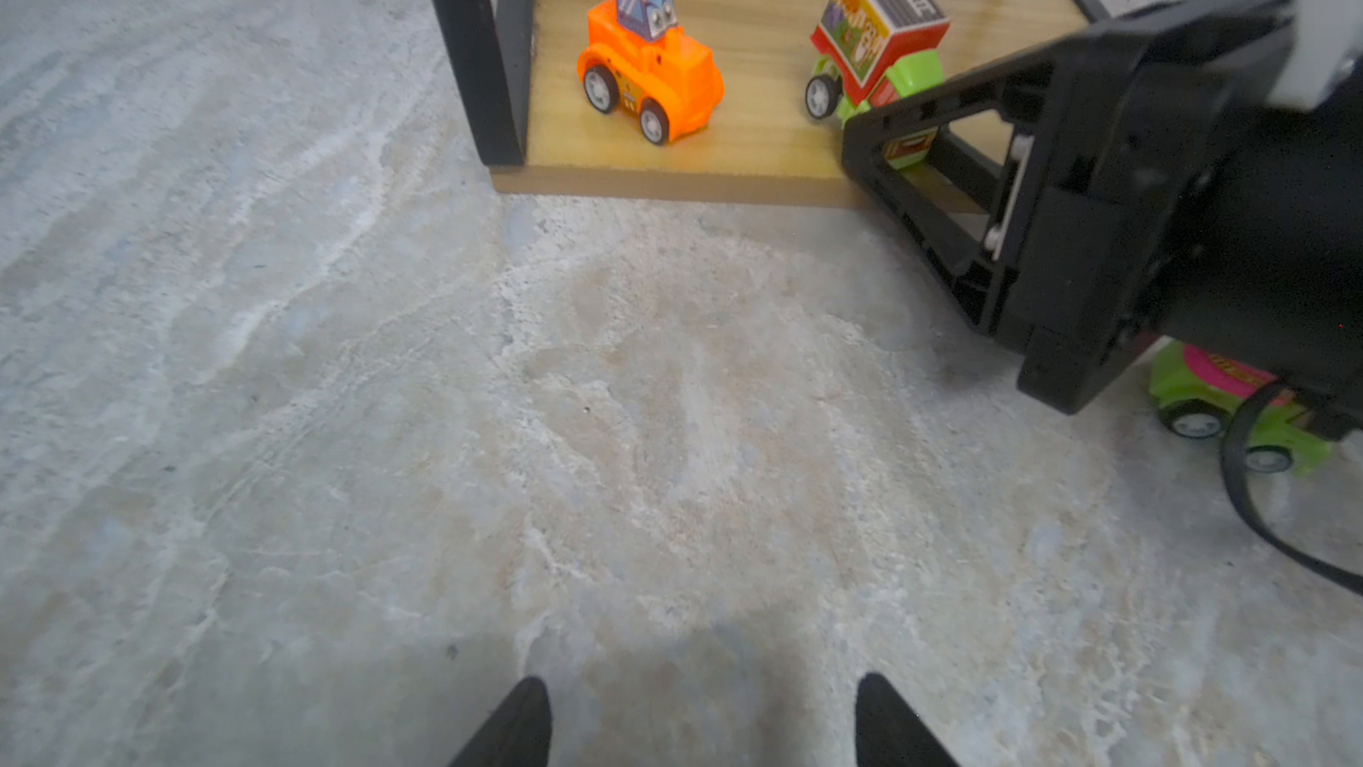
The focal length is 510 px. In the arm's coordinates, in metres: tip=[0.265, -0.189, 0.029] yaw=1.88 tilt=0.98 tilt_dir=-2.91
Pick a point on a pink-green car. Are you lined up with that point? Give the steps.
Pink-green car: pixel (1211, 403)
Spot straight below the gripper: (687, 705)
Gap right in the picture ~ 0.156 m
Gap up in the picture ~ 0.074 m
Picture right, in the arm's axes = (cos(yaw), sin(yaw)) = (cos(1.88), sin(1.88)) = (-0.304, 0.953)
Picture up, in the arm's axes = (-sin(yaw), cos(yaw)) = (-0.953, -0.304)
Move = gap right * picture right + gap up * picture up = 0.156 * (-0.304, 0.953) + 0.074 * (-0.953, -0.304) = (-0.118, 0.126) m
Goal = tip + move = (0.265, -0.189) + (-0.118, 0.126) = (0.147, -0.063) m
Distance to move = sqrt((-0.118)**2 + 0.126**2) = 0.173 m
Lined up (within 0.02 m)? 0.173 >= 0.02, so no
